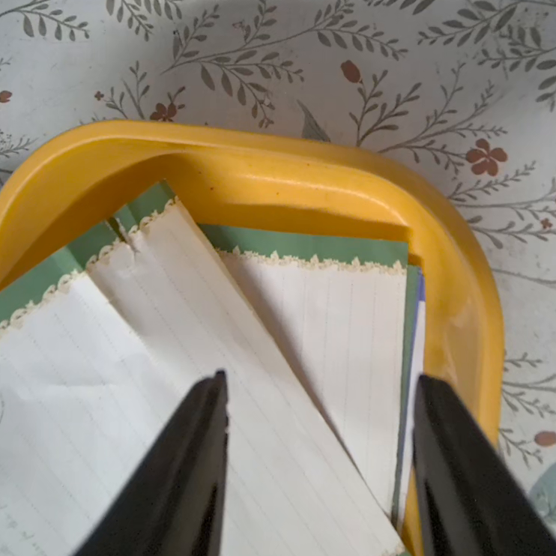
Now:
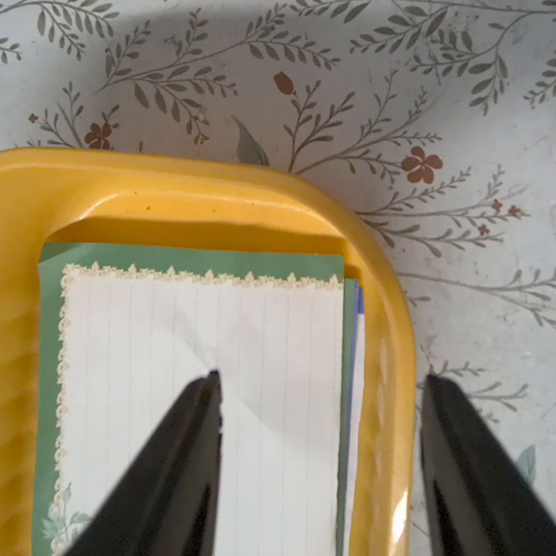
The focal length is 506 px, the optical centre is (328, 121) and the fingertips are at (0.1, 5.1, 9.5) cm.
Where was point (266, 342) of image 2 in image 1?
[329, 323]
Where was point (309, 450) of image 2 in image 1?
[369, 429]
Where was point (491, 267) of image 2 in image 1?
[552, 261]
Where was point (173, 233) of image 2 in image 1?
[238, 214]
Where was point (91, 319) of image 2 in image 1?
[157, 294]
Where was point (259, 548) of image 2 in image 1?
[314, 524]
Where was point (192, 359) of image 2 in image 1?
[254, 337]
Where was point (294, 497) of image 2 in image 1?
[351, 476]
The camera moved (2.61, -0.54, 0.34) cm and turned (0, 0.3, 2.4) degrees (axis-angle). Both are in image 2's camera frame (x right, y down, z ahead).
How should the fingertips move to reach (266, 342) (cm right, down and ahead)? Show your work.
Same point in image 1: (329, 323)
Lens distortion: small
Without the rotation = (329, 323) rotated by (0, -0.3, -2.4) degrees = (335, 323)
Shift in x = 335 − 266 = 69 px
Pixels from centre = 335 − 328 = 7 px
Depth = (focal length × move right − pixels from centre × move ahead) ÷ shift = (506 × 2.61 − 7 × 0.34) ÷ 69 = (1320.66 − 2.38) ÷ 69 = 1318.28 ÷ 69 = 19.1 cm
Right of the camera ≈ -2.3 cm
Down from the camera ≈ 7.8 cm
From the fingertips = (right, down, depth) − fingertips = (-2.3, 7.8, 19.1) − (0.1, 5.1, 9.5) = (-2.4, 2.7, 9.6) cm
Between the fingers? no
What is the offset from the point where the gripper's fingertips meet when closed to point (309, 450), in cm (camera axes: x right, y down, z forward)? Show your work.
Same point in image 1: (369, 429)
Lens distortion: small
Without the rotation = (369, 429) rotated by (0, -0.3, -2.4) degrees = (379, 427)
Shift in x = 379 − 309 = 70 px
Pixels from centre = 379 − 328 = 51 px
Depth = (focal length × move right − pixels from centre × move ahead) ÷ shift = (506 × 2.61 − 51 × 0.34) ÷ 70 = (1320.66 − 17.34) ÷ 70 = 1303.32 ÷ 70 = 18.6 cm
Right of the camera ≈ -0.7 cm
Down from the camera ≈ 11.3 cm
From the fingertips = (right, down, depth) − fingertips = (-0.7, 11.3, 18.6) − (0.1, 5.1, 9.5) = (-0.8, 6.2, 9.1) cm
Between the fingers? no
